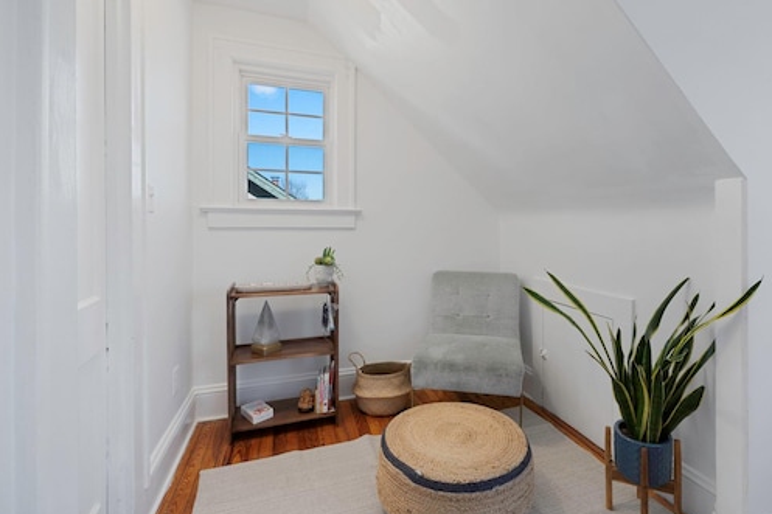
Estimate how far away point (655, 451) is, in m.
1.31
